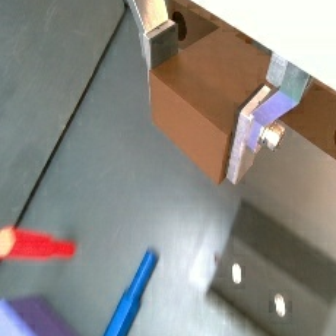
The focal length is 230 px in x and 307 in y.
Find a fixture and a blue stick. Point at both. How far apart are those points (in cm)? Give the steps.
Fixture: at (287, 285), depth ≈ 25.1 cm
Blue stick: at (129, 300), depth ≈ 26.5 cm
Gap in the image plane ≈ 17.8 cm
Depth gap = 26.5 − 25.1 = 1.4 cm
Total distance = √(gap in the image plane² + depth gap²) = √(17.8² + 1.4²) = 17.9 cm
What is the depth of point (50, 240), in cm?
26.6
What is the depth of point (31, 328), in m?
0.252
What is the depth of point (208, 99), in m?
0.134
